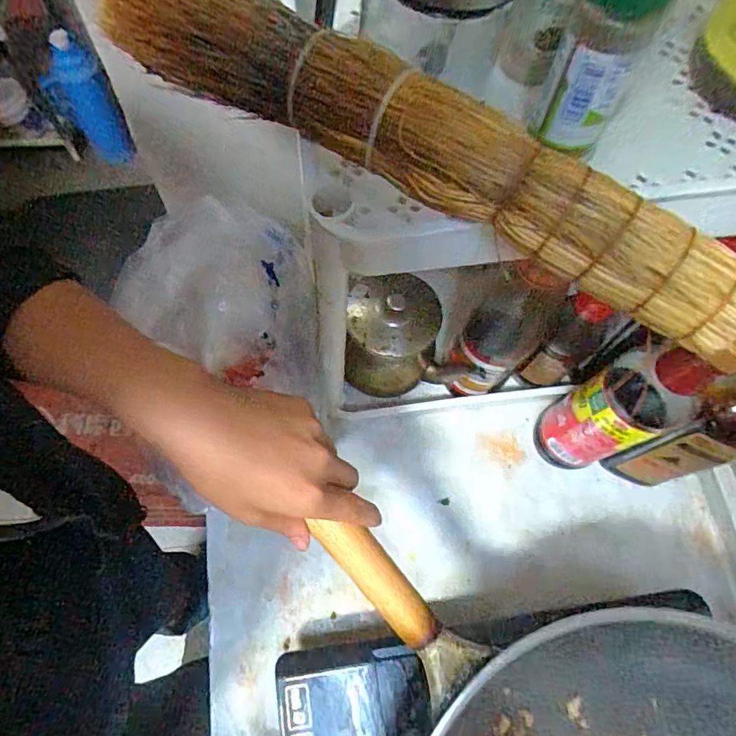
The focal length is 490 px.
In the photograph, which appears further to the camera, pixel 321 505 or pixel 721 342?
pixel 321 505

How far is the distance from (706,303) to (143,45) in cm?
26.1

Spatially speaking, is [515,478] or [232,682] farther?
[515,478]

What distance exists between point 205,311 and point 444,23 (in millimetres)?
323

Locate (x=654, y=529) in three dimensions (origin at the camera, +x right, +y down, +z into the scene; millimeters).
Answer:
(268, 153, 479)

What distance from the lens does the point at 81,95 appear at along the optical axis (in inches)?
15.47

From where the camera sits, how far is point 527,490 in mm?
494

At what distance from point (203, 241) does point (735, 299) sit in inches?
15.26

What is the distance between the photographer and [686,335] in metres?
0.197

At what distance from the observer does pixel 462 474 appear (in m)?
0.495

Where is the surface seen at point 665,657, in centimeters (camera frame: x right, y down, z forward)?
(21.7, 21.3, 36.8)

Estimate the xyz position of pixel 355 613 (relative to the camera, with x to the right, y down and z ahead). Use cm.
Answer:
(-1.2, 22.0, 43.2)

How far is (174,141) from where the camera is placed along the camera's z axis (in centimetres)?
43.3

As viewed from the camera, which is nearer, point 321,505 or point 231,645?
point 321,505

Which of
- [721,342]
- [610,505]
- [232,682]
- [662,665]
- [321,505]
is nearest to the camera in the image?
[721,342]

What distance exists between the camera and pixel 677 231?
18.7 cm

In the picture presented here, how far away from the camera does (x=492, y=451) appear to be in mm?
502

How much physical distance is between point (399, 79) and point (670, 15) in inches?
10.00

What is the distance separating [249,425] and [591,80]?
0.233 meters

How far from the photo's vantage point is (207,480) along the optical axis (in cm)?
24.8

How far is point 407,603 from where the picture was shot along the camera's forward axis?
1.000 ft

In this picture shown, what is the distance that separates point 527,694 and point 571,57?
39.5cm

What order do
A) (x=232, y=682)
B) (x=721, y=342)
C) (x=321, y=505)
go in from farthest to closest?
1. (x=232, y=682)
2. (x=321, y=505)
3. (x=721, y=342)
